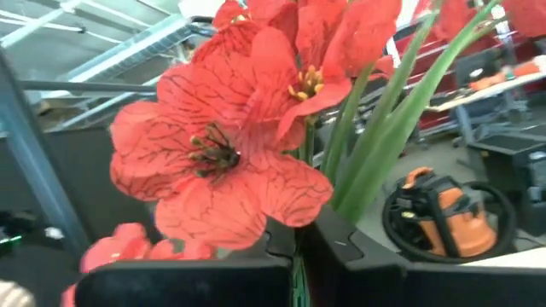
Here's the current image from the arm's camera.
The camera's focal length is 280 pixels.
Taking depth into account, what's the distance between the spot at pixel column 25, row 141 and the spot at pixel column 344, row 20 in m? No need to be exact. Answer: Estimated: 0.5 m.
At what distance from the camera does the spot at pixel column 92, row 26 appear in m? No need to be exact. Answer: About 3.4 m from the camera.
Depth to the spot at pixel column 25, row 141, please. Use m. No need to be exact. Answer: Roughly 0.4 m from the viewpoint.
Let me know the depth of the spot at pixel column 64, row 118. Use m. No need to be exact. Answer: Depth: 4.0 m.
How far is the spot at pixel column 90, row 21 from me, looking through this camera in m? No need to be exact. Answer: About 3.4 m.
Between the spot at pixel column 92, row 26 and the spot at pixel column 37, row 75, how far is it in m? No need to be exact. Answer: The distance is about 1.0 m.
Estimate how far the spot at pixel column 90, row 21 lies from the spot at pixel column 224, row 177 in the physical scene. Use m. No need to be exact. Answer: roughly 4.3 m
